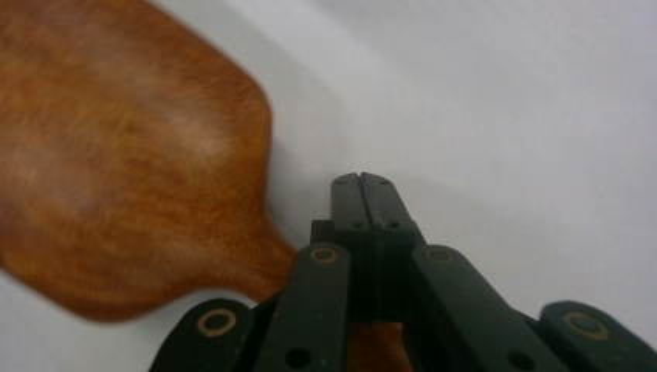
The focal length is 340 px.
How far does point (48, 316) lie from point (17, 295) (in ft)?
0.05

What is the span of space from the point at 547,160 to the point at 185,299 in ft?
0.41

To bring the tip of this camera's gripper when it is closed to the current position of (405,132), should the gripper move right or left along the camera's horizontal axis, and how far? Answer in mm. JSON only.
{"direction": "right", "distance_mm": 18}

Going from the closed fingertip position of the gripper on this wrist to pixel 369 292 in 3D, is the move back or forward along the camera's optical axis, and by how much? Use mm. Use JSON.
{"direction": "back", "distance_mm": 37}

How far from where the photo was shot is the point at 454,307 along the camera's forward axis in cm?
5.5

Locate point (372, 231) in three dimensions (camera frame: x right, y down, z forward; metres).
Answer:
(0.010, 0.010, 0.074)

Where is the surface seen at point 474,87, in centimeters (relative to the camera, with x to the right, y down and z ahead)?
(5.2, -3.4, 11.8)

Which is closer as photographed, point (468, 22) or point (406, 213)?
point (406, 213)

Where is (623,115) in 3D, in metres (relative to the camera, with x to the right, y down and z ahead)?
(0.099, -0.024, 0.112)

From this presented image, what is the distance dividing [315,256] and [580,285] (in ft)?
0.30

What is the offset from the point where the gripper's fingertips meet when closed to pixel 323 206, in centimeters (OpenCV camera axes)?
(-1.1, 0.1, 0.5)

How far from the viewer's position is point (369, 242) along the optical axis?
7.4cm

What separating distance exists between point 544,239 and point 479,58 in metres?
0.07

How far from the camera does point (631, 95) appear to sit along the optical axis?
0.370 feet

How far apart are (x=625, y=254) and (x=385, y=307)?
0.09 m

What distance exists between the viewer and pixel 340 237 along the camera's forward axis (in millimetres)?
74

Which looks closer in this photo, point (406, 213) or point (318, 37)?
point (406, 213)

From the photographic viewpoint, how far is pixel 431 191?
115mm

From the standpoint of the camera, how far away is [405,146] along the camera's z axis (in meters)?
0.12

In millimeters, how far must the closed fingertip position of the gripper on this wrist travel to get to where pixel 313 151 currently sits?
25

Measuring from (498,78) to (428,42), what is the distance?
0.03 metres

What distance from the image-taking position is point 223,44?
130 mm

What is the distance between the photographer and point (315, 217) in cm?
11.7

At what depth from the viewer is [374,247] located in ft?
0.24
